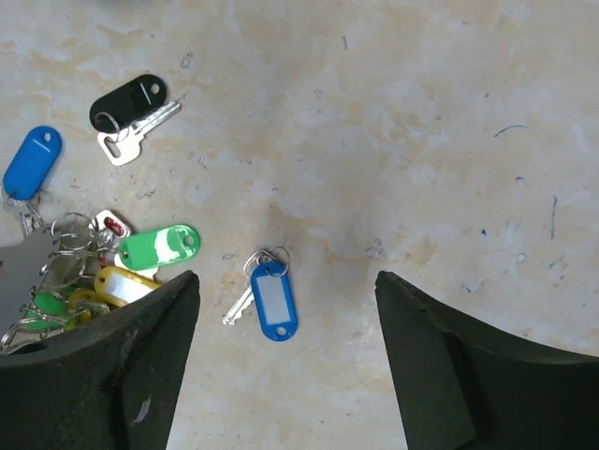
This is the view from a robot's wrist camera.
Q: The gripper is over the black-tagged key at (142, 96) and must go to the blue-tagged key at (28, 171). Which way across the image should it move, left or right?
A: left
Q: If this picture were rotated 90 degrees clockwise, which of the blue-tagged key at (28, 171) or the black-tagged key at (142, 96) would be further left?
A: the blue-tagged key
Q: If this photo were turned upside down, would the black-tagged key at (142, 96) show up to the left or right of the blue-tagged key at (28, 171)?
A: left
Q: If an object at the centre and the green key at (173, 244) were listed from right to left, would the green key at (173, 244) be listed before or after the centre object?
A: after
Q: Should someone behind the camera, looking the same way, grab the green key at (173, 244) with their right or left hand if they want to reach across their body?
A: right
